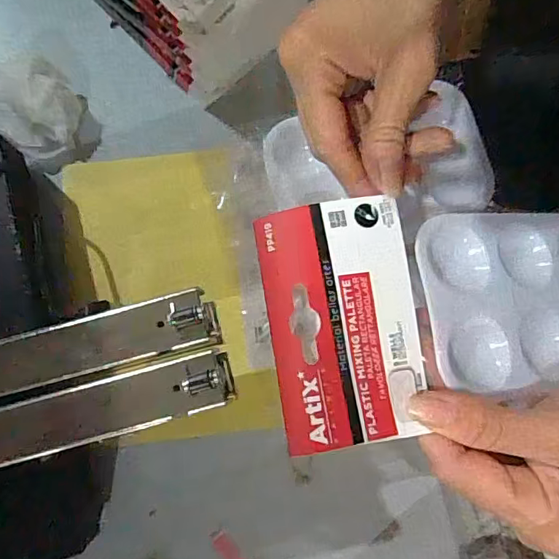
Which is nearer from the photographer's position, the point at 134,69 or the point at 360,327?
the point at 360,327

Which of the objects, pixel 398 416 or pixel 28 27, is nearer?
pixel 398 416

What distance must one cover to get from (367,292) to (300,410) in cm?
5.6

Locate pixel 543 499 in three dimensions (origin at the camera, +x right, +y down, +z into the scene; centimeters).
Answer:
(9.6, 8.0, 18.6)

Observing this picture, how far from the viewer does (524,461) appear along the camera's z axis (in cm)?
19.6

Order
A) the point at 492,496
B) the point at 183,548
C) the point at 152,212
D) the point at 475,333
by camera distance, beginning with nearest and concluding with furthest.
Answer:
the point at 492,496 → the point at 475,333 → the point at 183,548 → the point at 152,212

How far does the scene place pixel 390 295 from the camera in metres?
0.211

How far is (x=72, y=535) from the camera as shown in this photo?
29.3 centimetres

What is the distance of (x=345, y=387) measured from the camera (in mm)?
199

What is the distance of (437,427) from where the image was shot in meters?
0.202

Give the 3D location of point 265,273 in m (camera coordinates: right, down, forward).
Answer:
(-0.006, -0.003, 0.211)

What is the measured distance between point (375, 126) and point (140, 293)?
0.654ft

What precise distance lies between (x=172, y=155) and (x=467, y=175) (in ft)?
0.659

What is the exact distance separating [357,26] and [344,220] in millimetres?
78

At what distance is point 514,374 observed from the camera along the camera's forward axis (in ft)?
0.725

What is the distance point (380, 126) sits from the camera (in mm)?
211

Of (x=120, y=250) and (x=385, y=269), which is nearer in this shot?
(x=385, y=269)

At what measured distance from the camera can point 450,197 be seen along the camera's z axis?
293mm

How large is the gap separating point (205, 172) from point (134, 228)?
0.064 metres

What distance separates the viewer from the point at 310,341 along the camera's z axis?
0.654 feet

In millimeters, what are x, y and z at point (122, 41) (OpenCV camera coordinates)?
(-121, -184, 371)

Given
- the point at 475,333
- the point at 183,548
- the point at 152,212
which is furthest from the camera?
the point at 152,212

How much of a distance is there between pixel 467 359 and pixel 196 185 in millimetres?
221
